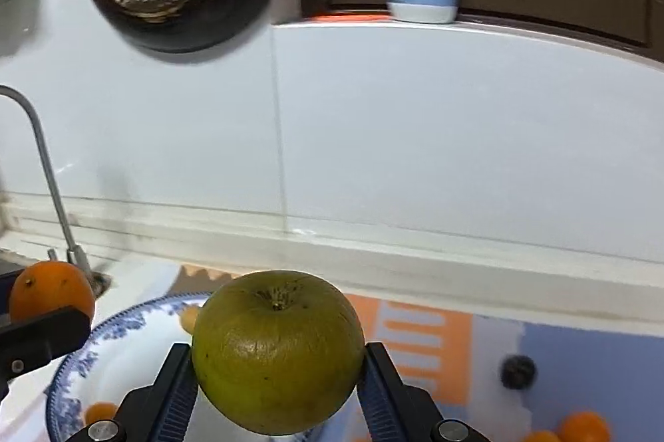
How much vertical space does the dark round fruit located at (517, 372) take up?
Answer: 2.1 cm
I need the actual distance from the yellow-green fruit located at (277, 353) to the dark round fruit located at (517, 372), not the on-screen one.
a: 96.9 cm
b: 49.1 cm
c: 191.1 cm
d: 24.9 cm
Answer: d
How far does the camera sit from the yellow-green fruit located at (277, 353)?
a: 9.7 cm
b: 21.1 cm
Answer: a
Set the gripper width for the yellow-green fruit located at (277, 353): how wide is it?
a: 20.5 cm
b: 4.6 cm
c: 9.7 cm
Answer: b
